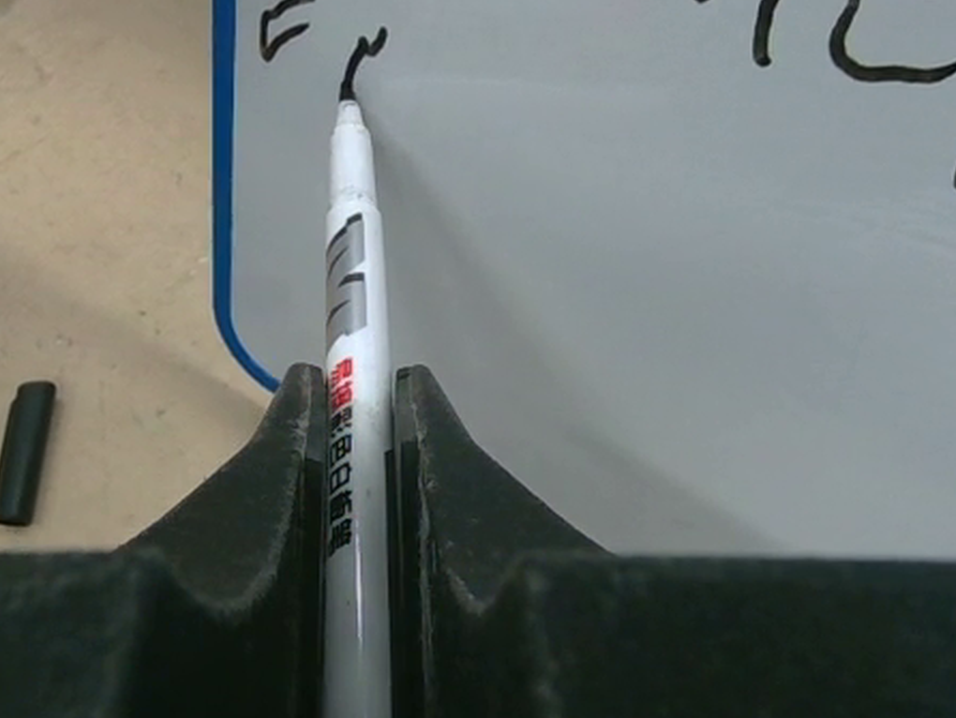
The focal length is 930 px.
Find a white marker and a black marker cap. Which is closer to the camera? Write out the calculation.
White marker: at (348, 404), depth: about 13.4 cm
Black marker cap: at (33, 408), depth: about 27.7 cm
Depths: 13.4 < 27.7
Closer: white marker
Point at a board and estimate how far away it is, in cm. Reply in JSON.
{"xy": [815, 71], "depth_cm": 13.1}
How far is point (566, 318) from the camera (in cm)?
18.2
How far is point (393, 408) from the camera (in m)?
0.137
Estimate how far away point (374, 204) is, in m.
0.164
